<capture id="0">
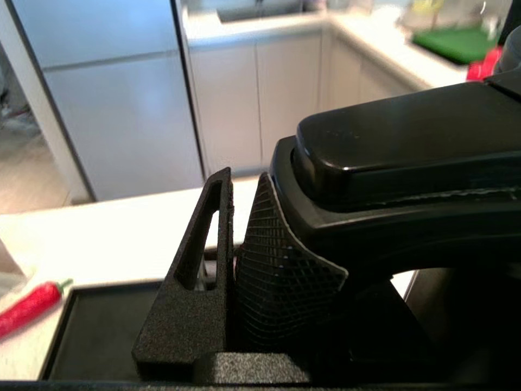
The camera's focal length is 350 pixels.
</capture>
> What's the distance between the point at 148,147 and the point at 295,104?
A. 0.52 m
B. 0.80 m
B.
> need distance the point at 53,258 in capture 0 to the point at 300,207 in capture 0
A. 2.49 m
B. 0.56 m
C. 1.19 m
B.
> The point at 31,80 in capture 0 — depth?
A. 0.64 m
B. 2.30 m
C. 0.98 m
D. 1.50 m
D.
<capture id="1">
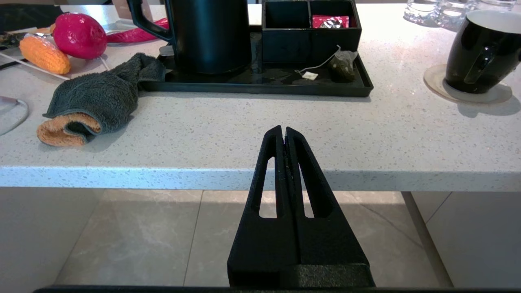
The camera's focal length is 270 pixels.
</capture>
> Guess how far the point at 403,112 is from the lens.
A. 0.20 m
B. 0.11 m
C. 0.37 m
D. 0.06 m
C.
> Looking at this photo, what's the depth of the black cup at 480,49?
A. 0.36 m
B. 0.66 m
A.
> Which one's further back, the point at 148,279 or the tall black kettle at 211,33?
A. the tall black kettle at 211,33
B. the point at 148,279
B.
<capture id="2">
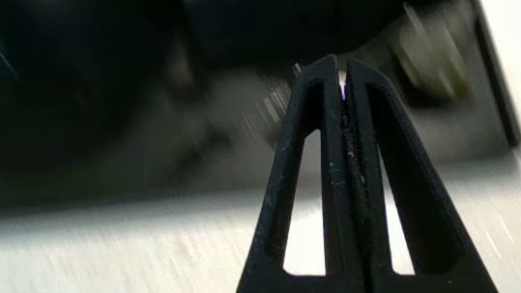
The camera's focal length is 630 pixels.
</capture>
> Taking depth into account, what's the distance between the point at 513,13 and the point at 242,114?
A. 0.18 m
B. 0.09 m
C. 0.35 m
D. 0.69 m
A.
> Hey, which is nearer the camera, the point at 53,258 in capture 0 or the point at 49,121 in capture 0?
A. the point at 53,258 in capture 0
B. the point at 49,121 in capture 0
A.
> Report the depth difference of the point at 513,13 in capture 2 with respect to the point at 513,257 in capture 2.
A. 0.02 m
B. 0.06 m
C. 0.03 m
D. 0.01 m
B.
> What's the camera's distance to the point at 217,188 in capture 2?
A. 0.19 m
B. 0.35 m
B.
